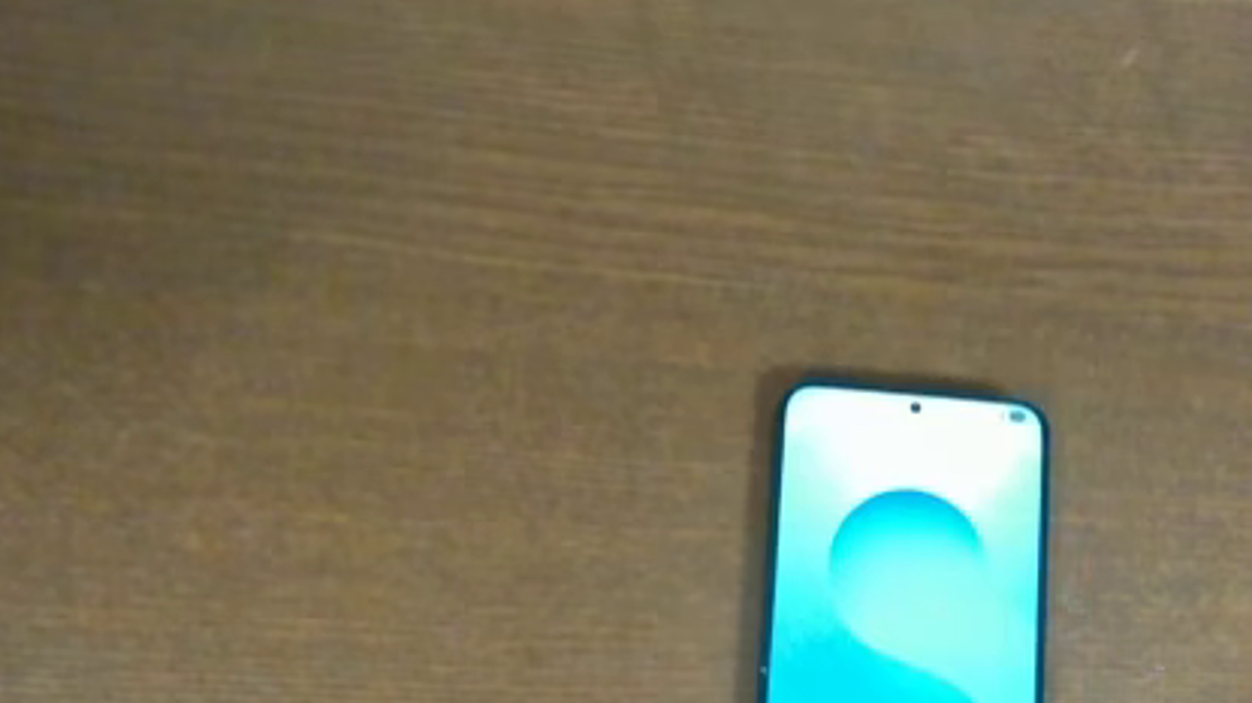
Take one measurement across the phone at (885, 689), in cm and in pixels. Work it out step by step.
True size ≈ 7.5 cm
Endpoints: (761, 683), (1038, 698)
Size in the image = √((1038 - 761)² + (698 - 683)²) = 277 px
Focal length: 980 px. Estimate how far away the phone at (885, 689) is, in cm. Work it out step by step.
Distance from the camera = focal length × true size / size in the image = 980 × 7.5 / 277 = 26.5 cm
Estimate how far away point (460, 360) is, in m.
0.277
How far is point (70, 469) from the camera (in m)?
0.265
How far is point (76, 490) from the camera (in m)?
0.265
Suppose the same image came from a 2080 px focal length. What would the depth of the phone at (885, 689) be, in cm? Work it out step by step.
Distance from the camera = focal length × true size / size in the image = 2080 × 7.5 / 277 = 56.3 cm
